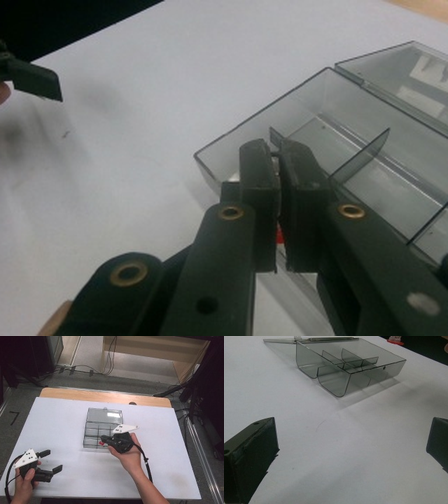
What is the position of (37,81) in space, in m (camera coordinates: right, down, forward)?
(-0.145, -0.067, 0.250)

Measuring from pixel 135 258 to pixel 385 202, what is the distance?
0.184 m

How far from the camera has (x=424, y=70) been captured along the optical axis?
10.27 inches

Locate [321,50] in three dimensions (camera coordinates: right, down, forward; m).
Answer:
(0.100, -0.120, 0.303)

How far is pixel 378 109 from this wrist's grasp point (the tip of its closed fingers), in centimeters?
13.6

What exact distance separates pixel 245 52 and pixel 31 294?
280 mm

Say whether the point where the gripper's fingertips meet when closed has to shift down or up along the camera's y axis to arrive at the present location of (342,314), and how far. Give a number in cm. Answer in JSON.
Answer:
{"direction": "down", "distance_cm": 2.5}

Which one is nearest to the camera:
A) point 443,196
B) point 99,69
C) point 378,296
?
point 378,296

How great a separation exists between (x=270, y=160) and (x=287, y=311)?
0.119 m

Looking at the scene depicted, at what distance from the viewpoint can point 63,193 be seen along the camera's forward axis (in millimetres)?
258

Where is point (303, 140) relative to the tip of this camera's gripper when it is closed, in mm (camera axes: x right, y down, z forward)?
(45, -28, 129)

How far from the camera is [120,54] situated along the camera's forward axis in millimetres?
363

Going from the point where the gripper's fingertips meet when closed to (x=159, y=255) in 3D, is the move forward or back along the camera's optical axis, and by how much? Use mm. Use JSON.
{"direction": "forward", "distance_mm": 99}

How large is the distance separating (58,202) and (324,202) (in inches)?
9.37

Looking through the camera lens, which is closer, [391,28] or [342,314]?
[342,314]

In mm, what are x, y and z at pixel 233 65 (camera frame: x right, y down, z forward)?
(10, -106, 315)

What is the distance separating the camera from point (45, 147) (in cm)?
29.3

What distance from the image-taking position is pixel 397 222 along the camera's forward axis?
187mm

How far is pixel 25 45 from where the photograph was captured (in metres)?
0.499

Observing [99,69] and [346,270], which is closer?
[346,270]

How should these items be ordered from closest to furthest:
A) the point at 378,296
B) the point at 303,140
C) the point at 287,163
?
1. the point at 378,296
2. the point at 287,163
3. the point at 303,140

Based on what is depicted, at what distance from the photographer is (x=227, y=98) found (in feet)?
0.941

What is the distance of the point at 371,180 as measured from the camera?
0.208 metres

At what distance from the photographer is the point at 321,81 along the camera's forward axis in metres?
0.225

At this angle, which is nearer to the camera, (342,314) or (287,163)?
(342,314)

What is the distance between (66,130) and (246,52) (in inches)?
7.71
